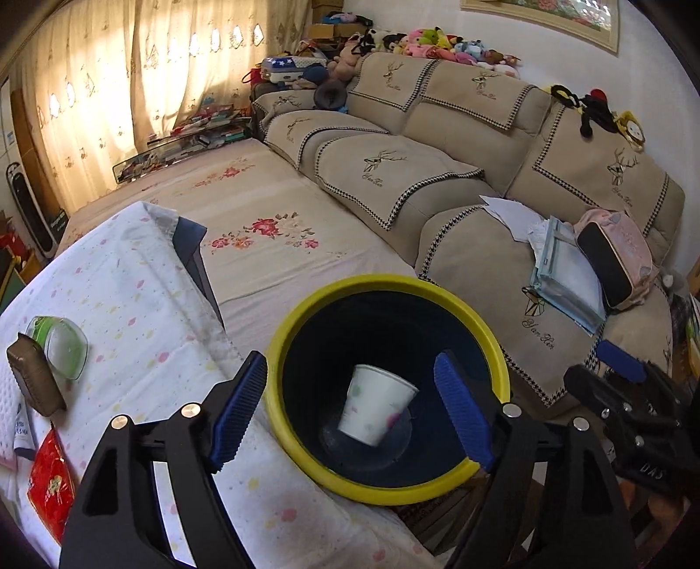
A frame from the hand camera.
From the lens, the beige sofa located at (481, 153) is about 1047 millimeters away.
The white dotted cloth located at (131, 307) has a depth from the camera of 195 millimeters.
From the viewpoint, the spot at pixel (255, 177) is farther than the spot at pixel (345, 333) by approximately 1139 millimeters.
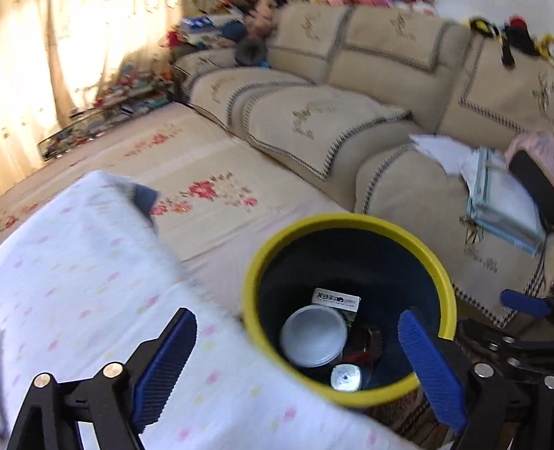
From the lens, the white cloth located at (71, 303) is about 214 millimeters away.
The white plastic lid located at (313, 340) has a depth from the camera of 366 millimeters.
From the viewpoint, the spot at pixel (220, 267) is farther than the spot at pixel (358, 263) by approximately 515 millimeters.
